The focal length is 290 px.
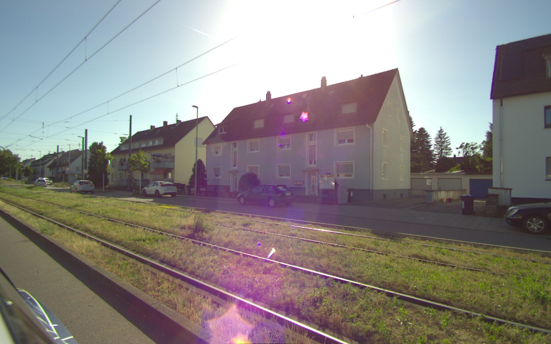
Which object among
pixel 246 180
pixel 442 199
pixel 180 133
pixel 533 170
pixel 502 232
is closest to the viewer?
pixel 502 232

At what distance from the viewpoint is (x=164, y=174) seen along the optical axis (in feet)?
147

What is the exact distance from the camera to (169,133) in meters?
49.6

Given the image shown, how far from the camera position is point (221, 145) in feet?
115

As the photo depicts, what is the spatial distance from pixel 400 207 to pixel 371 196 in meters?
5.46

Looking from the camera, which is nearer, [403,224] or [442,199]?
[403,224]

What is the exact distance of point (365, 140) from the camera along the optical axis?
75.4 ft

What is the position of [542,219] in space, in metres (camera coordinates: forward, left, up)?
(9.11, -8.64, -1.49)

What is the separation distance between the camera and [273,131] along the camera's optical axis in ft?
97.7

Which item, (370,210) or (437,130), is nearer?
(370,210)

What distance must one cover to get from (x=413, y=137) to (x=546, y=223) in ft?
74.1

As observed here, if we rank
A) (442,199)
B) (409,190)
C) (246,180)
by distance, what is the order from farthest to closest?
(409,190)
(246,180)
(442,199)

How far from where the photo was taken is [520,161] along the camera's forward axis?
16718 mm

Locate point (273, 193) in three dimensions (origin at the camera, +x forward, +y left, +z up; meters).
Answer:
(16.80, -0.12, -1.27)

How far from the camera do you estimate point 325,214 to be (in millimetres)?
14391

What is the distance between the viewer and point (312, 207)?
16804 millimetres

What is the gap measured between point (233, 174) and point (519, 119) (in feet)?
83.8

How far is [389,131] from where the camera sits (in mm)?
25329

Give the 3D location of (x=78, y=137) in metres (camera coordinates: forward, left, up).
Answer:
(48.73, 32.77, 5.55)

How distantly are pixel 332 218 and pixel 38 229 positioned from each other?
10.3 metres

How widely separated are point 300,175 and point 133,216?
59.3 feet

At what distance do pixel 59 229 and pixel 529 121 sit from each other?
2288cm

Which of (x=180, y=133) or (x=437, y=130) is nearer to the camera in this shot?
(x=180, y=133)
